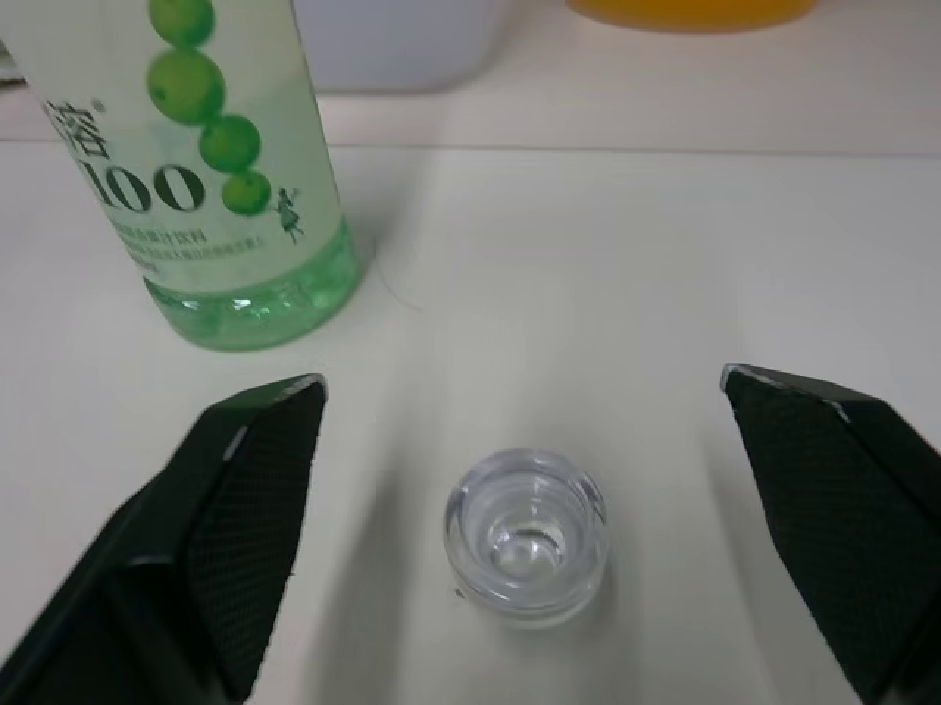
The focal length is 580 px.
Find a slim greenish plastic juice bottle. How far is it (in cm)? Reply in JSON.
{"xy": [178, 102], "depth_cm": 12.1}
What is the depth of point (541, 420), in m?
0.15
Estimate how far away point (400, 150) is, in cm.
25.3
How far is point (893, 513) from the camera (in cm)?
6.3
